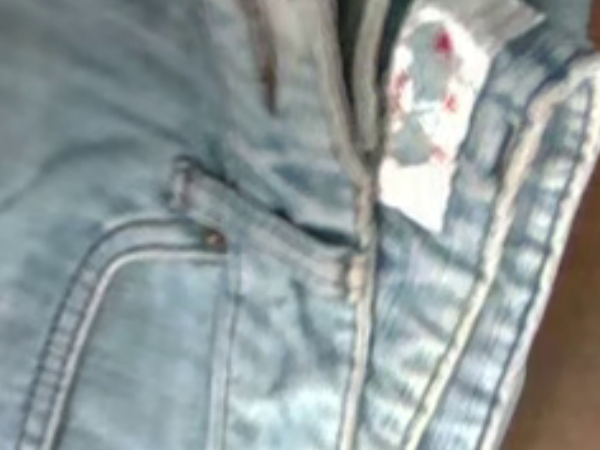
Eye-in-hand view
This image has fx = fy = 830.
lens-to-spot at pixel (222, 380) distance ... 0.205 metres
the spot at pixel (598, 334) depth (from camera) ... 0.194 metres
the spot at pixel (90, 136) z-depth ... 0.198 metres
